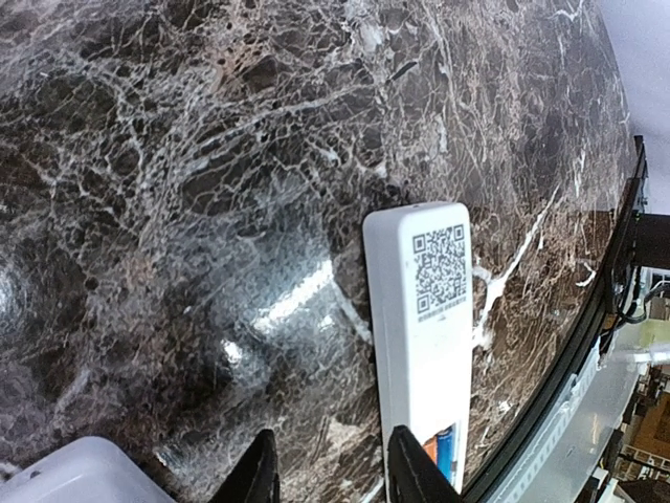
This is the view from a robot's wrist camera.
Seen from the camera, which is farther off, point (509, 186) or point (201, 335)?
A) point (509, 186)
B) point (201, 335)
A
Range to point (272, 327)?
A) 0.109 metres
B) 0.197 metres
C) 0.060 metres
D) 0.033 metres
A
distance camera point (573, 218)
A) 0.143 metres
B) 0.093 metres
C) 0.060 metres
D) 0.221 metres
D
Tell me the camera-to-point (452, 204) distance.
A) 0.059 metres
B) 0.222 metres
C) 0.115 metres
C
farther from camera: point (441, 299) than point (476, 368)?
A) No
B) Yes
A
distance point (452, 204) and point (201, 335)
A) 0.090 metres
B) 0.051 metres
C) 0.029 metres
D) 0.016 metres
A
